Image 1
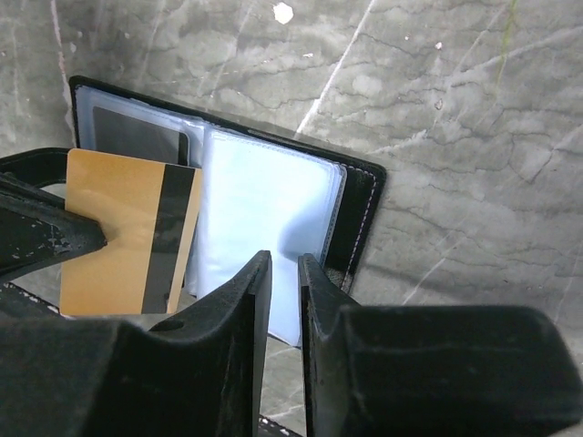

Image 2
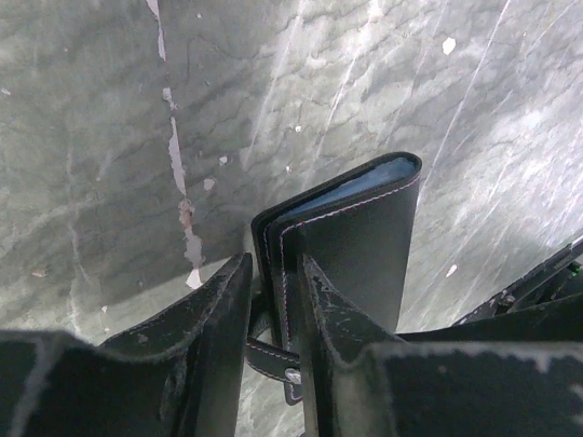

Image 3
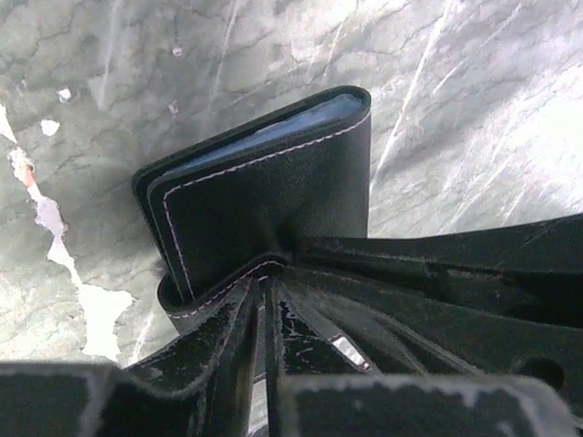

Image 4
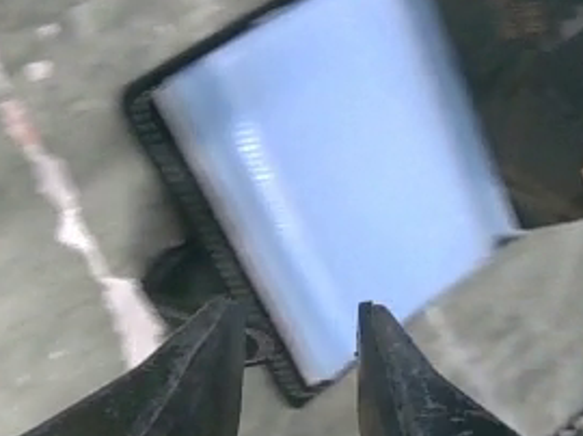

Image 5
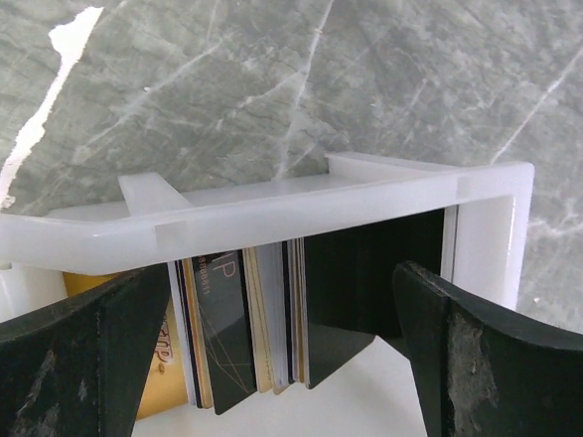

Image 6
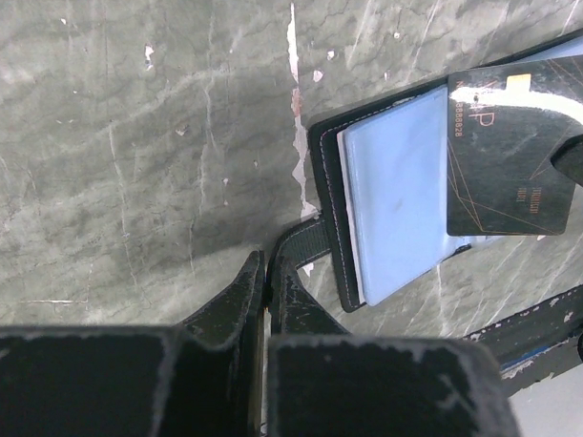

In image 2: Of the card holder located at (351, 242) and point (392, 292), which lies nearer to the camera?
The card holder located at (351, 242).
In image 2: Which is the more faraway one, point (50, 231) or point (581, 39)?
Point (581, 39) is the farther one.
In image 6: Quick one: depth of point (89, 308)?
Roughly 146 mm.
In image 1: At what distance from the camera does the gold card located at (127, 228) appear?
I'd say 159 mm.
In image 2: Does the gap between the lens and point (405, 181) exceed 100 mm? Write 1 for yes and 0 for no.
1
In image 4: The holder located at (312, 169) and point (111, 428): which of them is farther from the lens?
It's the holder located at (312, 169).
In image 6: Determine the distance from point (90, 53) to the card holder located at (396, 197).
I get 129 mm.
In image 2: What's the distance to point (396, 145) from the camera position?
180 mm.
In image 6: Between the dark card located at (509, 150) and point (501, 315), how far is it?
That's roughly 165 mm.
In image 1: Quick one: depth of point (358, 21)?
It's roughly 119 mm from the lens.
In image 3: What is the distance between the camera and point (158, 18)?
109 mm or so.
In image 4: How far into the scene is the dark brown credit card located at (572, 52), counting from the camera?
It's 195 mm away.
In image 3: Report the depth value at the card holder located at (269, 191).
Roughly 133 mm.
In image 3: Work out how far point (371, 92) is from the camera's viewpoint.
It's about 160 mm away.
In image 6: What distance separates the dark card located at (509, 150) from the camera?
It's 164 mm away.
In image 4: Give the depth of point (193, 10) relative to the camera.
Somewhere near 202 mm.
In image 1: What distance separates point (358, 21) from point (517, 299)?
The distance is about 117 mm.
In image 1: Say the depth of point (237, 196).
Close to 159 mm.
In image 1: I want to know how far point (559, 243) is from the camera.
Estimated at 122 mm.
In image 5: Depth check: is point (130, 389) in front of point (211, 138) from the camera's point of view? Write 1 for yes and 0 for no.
1
